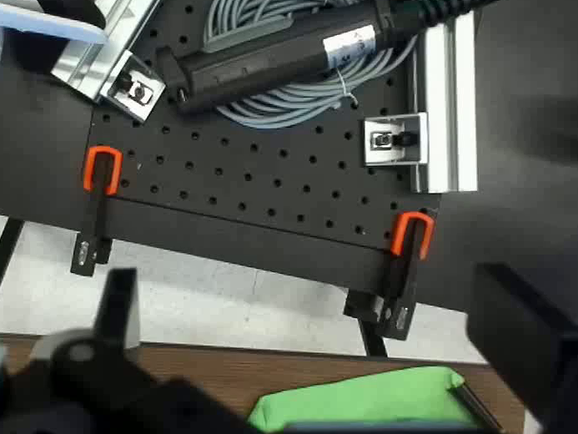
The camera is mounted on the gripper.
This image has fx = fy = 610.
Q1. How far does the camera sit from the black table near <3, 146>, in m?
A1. Depth: 0.508 m.

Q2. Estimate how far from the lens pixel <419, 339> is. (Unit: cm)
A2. Somewhere near 131.4 cm.

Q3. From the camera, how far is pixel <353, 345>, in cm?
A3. The depth is 133.2 cm.

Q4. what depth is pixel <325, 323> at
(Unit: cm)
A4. Roughly 132.4 cm.

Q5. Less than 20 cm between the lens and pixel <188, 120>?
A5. No.

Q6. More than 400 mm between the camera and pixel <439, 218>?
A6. Yes.

